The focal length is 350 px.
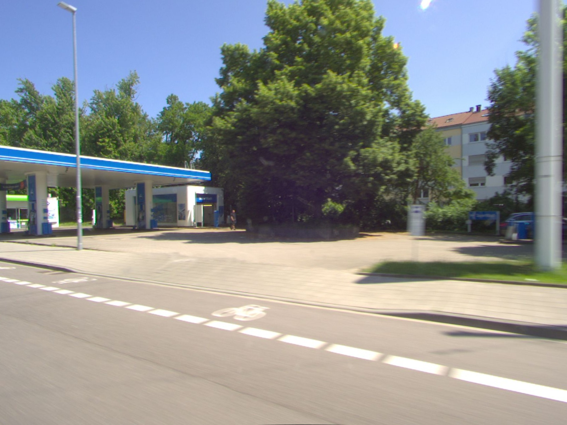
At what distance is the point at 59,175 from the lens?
30452 mm

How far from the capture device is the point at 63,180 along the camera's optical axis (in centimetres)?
3450

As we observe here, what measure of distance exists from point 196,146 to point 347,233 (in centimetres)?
3949

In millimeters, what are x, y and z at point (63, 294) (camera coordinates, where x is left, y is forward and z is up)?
(4541, 7428, -1645)

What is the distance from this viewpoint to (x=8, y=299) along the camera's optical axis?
7025 millimetres

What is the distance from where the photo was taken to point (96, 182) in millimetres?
37936

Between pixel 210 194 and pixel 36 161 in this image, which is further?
pixel 210 194

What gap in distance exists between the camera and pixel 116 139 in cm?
5544

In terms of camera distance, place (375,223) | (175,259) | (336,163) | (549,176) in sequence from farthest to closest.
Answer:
(375,223) > (336,163) > (175,259) > (549,176)

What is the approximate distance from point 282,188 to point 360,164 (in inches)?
316

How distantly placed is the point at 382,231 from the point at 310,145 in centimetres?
1296

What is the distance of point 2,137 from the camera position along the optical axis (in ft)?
218

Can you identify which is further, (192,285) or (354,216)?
(354,216)

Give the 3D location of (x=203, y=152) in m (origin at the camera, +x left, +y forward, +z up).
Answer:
(12.20, 54.29, 8.79)

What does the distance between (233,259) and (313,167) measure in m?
10.1

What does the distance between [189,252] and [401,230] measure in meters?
21.1

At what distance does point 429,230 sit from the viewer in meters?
27.7

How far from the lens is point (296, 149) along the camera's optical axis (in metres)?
24.2

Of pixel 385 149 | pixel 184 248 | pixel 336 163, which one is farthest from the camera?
pixel 385 149

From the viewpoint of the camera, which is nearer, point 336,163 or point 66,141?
point 336,163

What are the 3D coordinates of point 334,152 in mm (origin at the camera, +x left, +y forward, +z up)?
(-2895, 19447, 3214)

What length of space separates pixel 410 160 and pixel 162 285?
20.3m

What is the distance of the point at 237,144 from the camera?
828 inches
